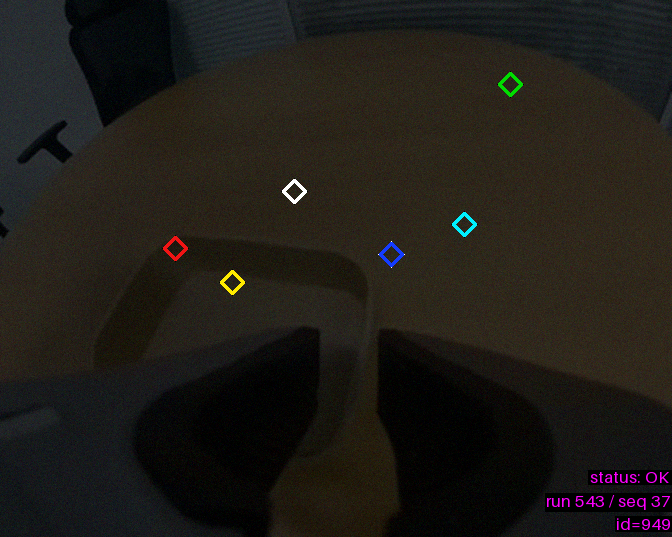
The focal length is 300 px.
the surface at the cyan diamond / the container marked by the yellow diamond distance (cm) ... 18.4
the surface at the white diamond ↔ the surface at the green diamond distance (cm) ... 33.6
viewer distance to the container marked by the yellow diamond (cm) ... 22.4
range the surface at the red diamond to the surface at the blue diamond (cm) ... 16.5
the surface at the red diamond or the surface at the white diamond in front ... surface at the red diamond
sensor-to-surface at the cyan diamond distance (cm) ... 22.4
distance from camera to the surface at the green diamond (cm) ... 32.2
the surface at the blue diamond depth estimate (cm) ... 22.5
